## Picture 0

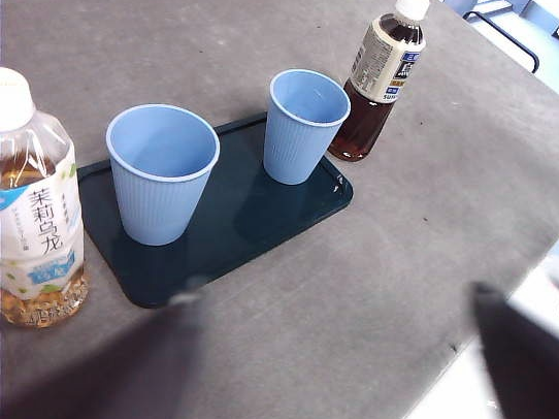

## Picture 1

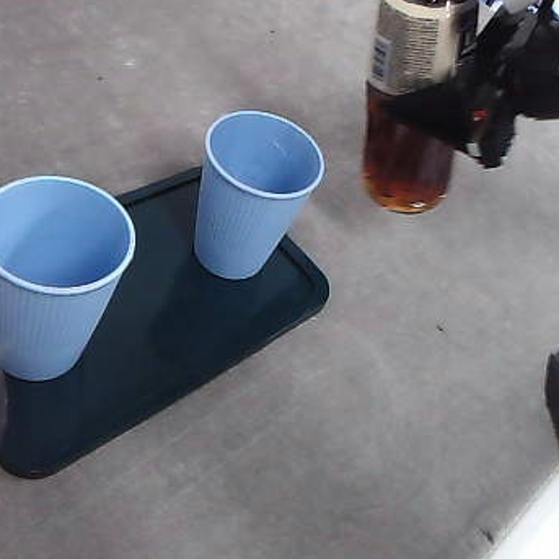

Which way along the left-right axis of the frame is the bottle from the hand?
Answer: right
